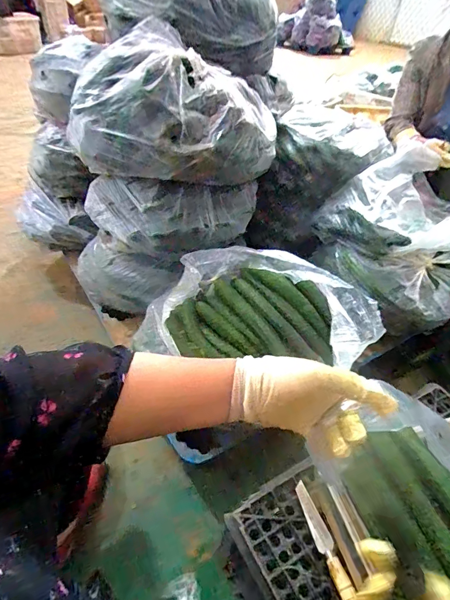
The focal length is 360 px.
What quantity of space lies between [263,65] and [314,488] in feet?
3.908

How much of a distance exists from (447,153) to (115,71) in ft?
3.327

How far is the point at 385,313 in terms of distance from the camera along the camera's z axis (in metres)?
0.941

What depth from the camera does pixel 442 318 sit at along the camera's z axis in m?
0.928

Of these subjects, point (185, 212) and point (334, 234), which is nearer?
point (185, 212)

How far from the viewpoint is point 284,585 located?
1.846 ft

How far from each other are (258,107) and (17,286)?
1053 millimetres

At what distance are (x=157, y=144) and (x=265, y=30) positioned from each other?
0.543 m

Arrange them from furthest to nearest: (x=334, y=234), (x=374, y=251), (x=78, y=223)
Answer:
(x=78, y=223) > (x=334, y=234) > (x=374, y=251)

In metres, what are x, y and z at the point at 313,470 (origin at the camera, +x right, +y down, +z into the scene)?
(0.164, 0.316, 0.676)

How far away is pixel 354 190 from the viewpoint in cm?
109.6

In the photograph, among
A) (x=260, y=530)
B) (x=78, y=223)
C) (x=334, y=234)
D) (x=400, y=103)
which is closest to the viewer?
(x=260, y=530)

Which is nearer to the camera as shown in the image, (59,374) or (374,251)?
(59,374)

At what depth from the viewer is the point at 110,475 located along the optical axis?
891 millimetres

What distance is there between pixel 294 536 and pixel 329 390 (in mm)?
414

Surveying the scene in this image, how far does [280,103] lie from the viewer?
127.1 cm

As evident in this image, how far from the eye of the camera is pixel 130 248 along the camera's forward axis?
0.936m

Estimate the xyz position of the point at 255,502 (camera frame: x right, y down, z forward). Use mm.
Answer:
(54, 355, 640)

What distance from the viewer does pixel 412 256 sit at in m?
1.012

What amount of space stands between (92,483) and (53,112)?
1.053m

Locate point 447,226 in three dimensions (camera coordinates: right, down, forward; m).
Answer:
(0.607, -0.201, 0.991)

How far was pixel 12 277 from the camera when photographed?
1364mm

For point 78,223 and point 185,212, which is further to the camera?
point 78,223
